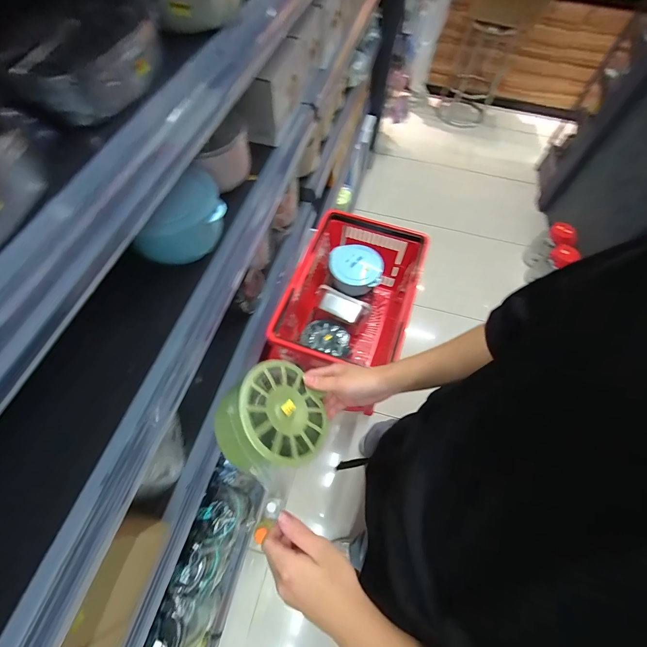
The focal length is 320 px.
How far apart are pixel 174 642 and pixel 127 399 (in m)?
0.528

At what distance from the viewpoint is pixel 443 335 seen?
5.547 feet

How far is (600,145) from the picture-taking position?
1.616m

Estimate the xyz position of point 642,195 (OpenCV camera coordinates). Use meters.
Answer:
(1.091, -0.438, 1.096)

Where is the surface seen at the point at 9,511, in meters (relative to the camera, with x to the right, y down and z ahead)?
(-0.499, 0.299, 0.510)

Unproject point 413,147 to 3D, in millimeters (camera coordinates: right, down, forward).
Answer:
(642, -1252, 2277)

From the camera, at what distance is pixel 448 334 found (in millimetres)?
1684

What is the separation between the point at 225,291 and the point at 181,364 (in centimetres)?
19.8

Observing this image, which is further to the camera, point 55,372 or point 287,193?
point 287,193

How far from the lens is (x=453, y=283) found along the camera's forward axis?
6.797ft

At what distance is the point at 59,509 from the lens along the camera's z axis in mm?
559

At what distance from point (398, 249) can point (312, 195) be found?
12.41 inches

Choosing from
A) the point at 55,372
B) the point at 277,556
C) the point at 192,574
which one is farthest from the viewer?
the point at 192,574

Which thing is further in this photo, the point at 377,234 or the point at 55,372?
the point at 377,234

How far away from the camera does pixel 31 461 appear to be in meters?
0.562

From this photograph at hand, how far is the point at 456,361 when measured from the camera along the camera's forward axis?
0.448 m

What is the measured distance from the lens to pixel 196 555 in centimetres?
74.7

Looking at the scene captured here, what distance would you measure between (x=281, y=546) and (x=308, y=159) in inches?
38.63

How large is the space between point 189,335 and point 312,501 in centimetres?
168.0

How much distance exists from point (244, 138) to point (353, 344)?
0.656 meters

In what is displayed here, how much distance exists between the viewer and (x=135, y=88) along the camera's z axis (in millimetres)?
327

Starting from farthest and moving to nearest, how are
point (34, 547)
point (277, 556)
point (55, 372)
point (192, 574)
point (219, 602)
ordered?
point (219, 602)
point (192, 574)
point (55, 372)
point (34, 547)
point (277, 556)

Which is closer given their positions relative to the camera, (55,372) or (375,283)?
(55,372)
